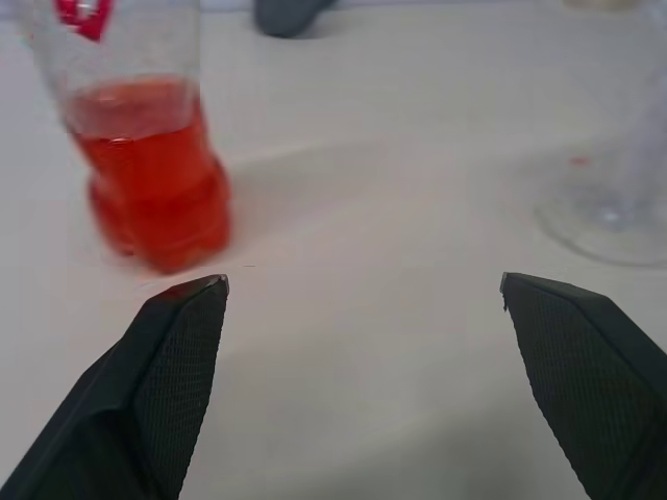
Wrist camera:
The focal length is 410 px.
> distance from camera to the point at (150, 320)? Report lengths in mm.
71 millimeters
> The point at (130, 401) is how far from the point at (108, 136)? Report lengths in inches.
4.8 inches
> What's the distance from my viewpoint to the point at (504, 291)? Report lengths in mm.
103 millimeters
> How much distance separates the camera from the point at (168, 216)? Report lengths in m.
0.173 meters
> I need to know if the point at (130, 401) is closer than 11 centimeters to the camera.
Yes
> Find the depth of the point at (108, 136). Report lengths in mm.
148 millimeters
